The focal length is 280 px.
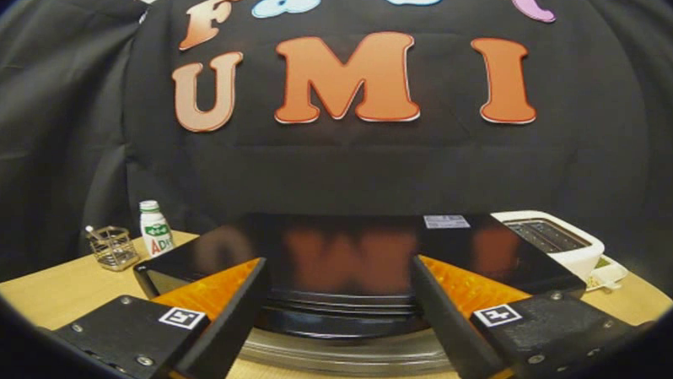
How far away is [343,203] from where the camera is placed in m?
0.759

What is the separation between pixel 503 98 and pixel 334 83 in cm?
46.0

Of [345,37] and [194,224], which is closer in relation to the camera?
[345,37]

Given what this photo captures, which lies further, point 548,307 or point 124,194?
point 124,194

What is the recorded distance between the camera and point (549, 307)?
7.0 centimetres

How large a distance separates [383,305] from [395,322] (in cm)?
1.5

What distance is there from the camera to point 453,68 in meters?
0.603

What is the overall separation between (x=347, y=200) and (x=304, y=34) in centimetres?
56.2

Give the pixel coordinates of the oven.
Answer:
[344, 257]

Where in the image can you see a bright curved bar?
[344, 352]

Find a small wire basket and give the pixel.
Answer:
(114, 247)

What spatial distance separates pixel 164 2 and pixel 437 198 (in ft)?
4.505

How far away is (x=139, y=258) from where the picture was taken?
55.7 centimetres

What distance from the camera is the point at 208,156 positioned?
0.833 meters

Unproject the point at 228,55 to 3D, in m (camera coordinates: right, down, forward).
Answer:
(-0.351, -0.480, 0.731)

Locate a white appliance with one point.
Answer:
[554, 239]

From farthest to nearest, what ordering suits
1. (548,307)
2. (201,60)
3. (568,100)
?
(201,60), (568,100), (548,307)

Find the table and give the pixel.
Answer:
[49,292]

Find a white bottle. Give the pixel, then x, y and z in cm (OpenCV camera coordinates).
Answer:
(155, 229), at (-36.5, 10.0, 46.9)

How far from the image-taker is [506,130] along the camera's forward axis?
61.0 cm

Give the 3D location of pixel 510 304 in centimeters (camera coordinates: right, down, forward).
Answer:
(6.4, 5.1, 8.0)

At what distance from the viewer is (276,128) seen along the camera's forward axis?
754 millimetres

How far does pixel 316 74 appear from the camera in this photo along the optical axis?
2.251 ft
